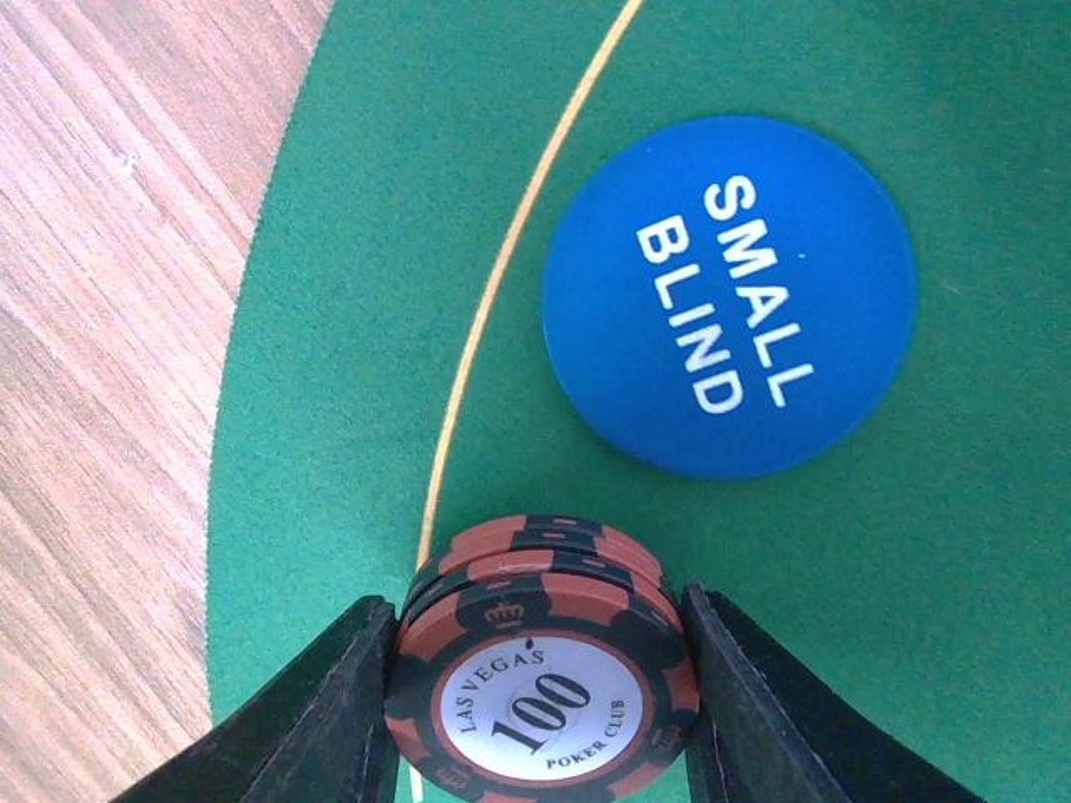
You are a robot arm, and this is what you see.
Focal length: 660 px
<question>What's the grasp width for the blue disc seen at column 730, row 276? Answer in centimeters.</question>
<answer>4.9</answer>
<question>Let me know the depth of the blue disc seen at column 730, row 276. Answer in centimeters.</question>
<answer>8.6</answer>
